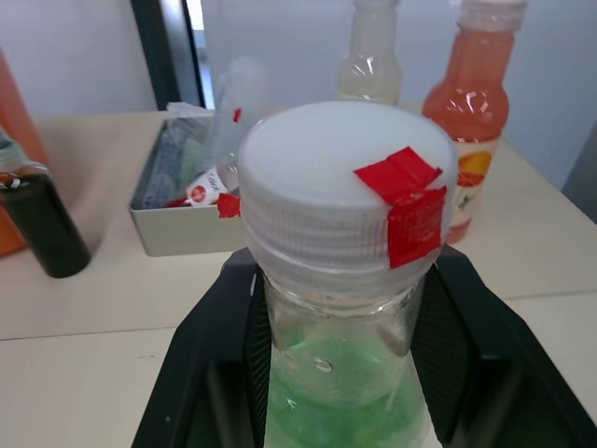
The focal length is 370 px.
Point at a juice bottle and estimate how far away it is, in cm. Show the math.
Position in the image: (467, 103)
Edges: (426, 100), (503, 126)
Span in the image = √((503 − 426)² + (126 − 100)²) = 81 px
True span ≈ 6.0 cm
Distance from the camera = focal length × true span ÷ span in the image = 370 × 6.0 ÷ 81 = 27.4 cm
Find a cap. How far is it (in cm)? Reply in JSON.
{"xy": [315, 223], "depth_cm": 5.4}
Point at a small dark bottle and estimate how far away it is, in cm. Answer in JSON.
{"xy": [30, 198], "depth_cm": 27.0}
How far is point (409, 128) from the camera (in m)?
0.068
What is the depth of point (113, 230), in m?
0.365
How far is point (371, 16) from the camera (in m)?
0.295
